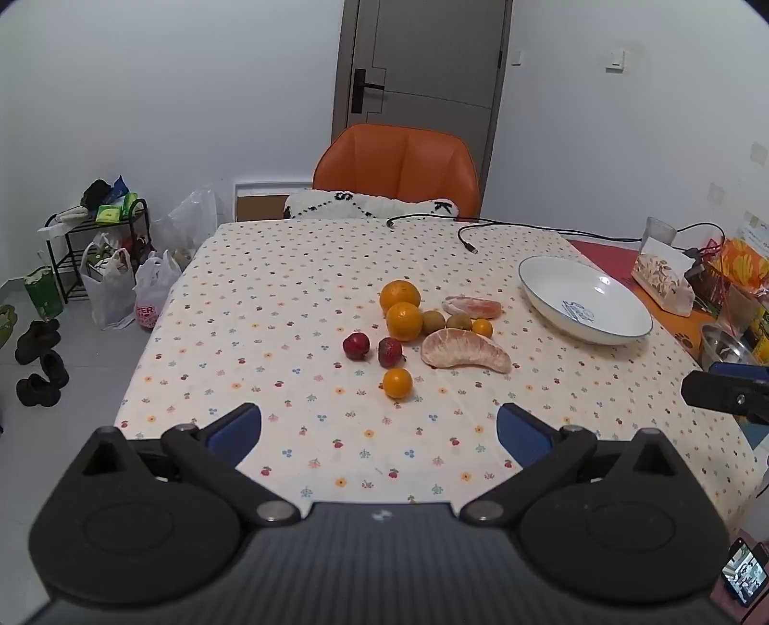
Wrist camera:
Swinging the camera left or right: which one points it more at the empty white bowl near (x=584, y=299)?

right

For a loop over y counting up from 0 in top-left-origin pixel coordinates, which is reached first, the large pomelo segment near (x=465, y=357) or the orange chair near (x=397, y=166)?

the orange chair

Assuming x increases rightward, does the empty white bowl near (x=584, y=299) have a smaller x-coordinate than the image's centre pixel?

no

